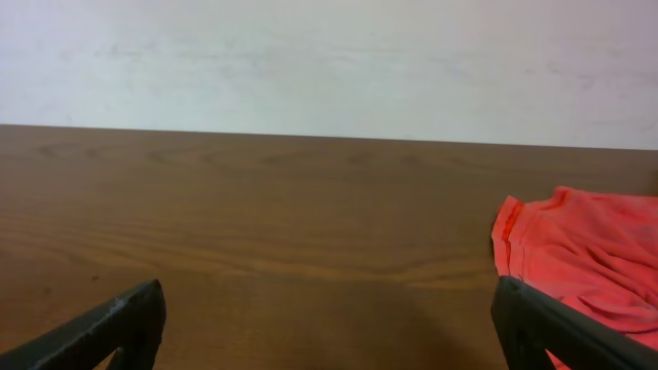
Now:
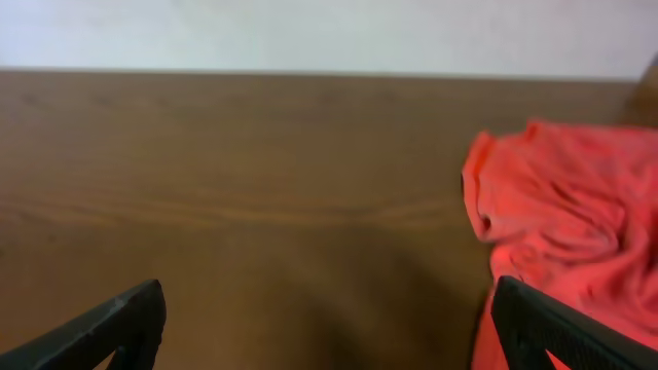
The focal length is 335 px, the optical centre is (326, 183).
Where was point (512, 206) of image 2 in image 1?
[546, 270]
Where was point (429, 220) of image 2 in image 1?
[459, 281]
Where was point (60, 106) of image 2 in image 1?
[115, 160]
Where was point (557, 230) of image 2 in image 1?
[598, 298]
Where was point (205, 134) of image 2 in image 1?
[241, 189]
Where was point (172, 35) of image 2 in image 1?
[219, 102]
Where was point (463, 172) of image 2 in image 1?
[492, 234]
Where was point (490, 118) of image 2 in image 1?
[518, 183]
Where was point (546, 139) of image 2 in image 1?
[577, 204]
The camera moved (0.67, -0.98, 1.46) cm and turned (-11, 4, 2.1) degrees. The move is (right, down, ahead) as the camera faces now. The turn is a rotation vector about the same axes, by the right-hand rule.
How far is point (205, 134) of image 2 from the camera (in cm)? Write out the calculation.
In image 1: (241, 189)
Lens distortion: small
Corrected for the turn = (241, 189) rotated by (11, -4, -2.1) degrees = (213, 127)
Parallax in x = 213 − 205 = 8 px, too small to triangulate
Estimated depth ≈ 42.7 cm
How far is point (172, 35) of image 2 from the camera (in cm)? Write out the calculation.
In image 1: (219, 102)
Lens distortion: small
Corrected for the turn = (219, 102) rotated by (11, -4, -2.1) degrees = (180, 31)
Parallax in x = 180 − 172 = 8 px, too small to triangulate
Estimated depth ≈ 52.7 cm
